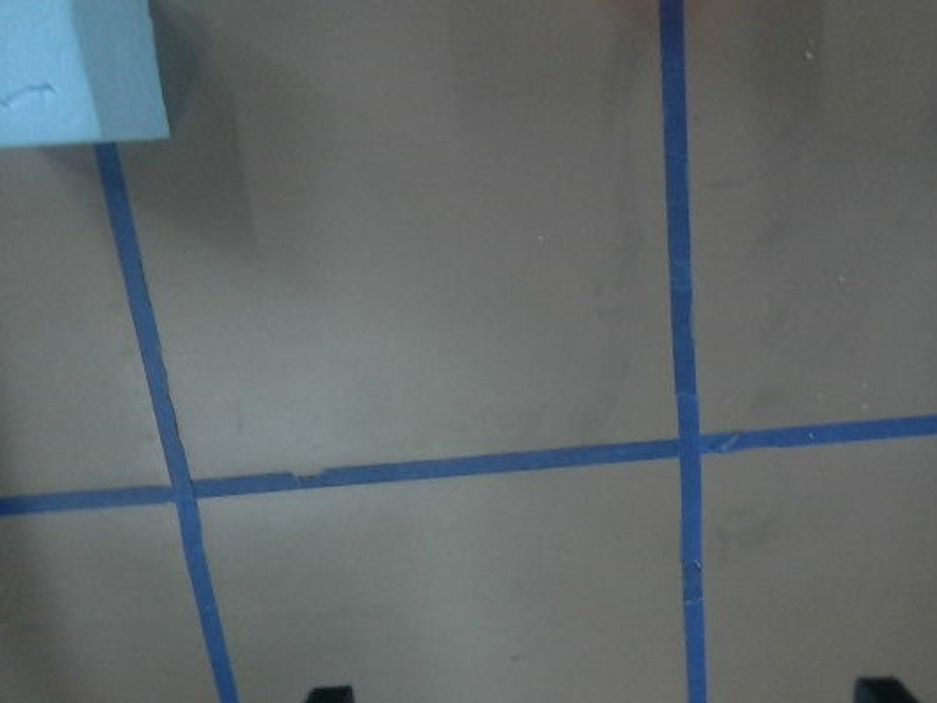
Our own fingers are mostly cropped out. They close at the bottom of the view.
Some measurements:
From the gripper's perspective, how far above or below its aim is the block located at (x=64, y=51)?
0.145 meters up.
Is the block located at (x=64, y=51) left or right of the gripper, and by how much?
0.139 meters left.
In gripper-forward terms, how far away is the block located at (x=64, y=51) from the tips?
0.074 meters.
